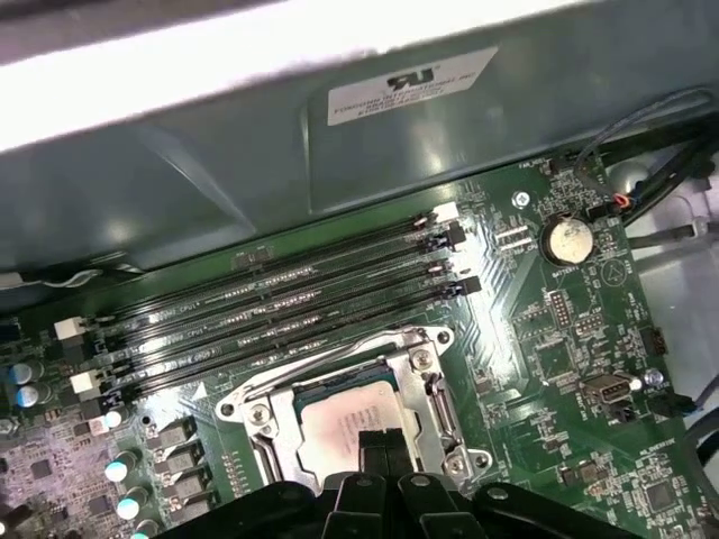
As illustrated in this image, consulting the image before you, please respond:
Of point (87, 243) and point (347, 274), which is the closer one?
point (87, 243)

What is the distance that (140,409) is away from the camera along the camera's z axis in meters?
0.177

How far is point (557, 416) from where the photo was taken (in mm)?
195

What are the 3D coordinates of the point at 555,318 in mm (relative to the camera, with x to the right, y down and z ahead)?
(88, 20, 197)

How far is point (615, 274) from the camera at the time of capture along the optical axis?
20.1 centimetres

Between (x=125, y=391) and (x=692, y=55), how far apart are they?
0.216 metres

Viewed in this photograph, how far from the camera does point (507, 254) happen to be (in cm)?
19.5

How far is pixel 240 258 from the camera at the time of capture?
183 mm

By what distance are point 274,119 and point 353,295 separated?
0.116 m

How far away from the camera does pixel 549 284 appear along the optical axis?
197 millimetres

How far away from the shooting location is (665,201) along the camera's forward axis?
0.727 ft

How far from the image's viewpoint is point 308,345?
18.4cm

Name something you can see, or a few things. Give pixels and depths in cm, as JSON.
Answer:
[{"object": "cpu cover", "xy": [421, 364], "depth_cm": 18.4}]

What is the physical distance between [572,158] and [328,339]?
0.135m

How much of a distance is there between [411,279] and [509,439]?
0.082 metres

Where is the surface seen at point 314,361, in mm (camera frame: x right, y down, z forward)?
(-18, 36, 183)

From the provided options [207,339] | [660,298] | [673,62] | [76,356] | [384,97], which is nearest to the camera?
[384,97]

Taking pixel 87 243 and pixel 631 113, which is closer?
pixel 87 243
